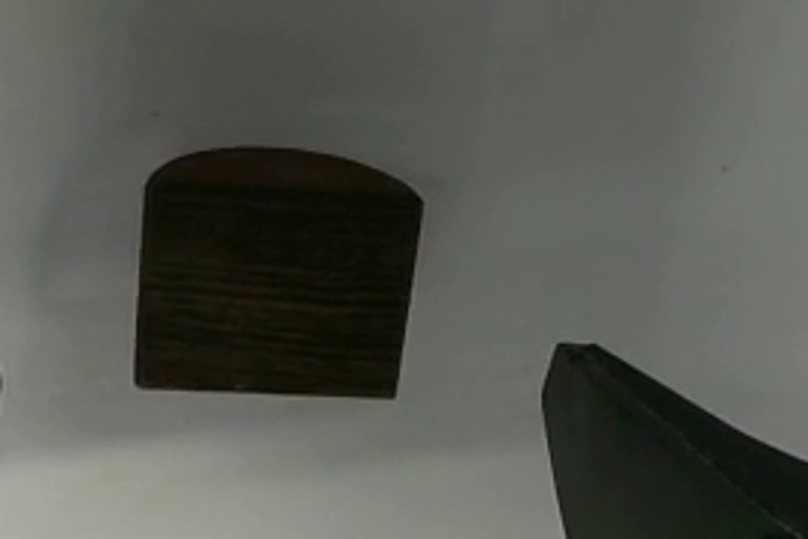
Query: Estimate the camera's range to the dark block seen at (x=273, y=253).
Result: 15 centimeters
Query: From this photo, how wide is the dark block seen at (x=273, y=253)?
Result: 4 centimeters
